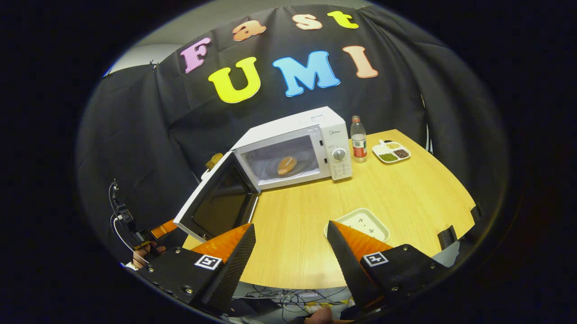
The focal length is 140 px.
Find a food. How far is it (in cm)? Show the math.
Position in the image: (286, 164)
Edges: (278, 173), (294, 157)
Apparent size = √((294 − 278)² + (173 − 157)²) = 23 px
Real size ≈ 10.3 cm
Depth = focal length × real size / apparent size = 140 × 10.3 / 23 = 62.7 cm
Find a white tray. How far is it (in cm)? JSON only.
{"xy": [358, 222], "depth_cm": 34.9}
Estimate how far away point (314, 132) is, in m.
0.456
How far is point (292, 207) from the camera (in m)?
0.492
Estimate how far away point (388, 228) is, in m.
0.286
